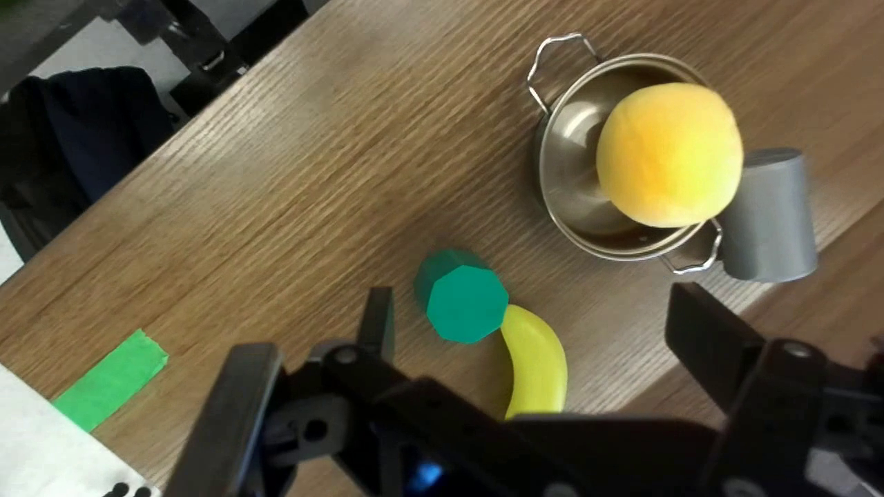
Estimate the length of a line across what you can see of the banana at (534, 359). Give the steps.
True size ~ 3.0 cm
Endpoints: (511, 361), (566, 358)
Size in pixels = sqrt((566 - 511)**2 + (361 - 358)**2) = 55 px
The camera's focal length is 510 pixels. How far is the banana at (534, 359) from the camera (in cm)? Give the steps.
Depth = focal length * true size / size in pixels = 510 * 3.0 / 55 = 27.8 cm
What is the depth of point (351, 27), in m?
0.254
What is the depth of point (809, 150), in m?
0.308
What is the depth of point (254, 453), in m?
0.087
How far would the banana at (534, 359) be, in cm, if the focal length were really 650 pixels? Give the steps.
Depth = focal length * true size / size in pixels = 650 * 3.0 / 55 = 35.5 cm
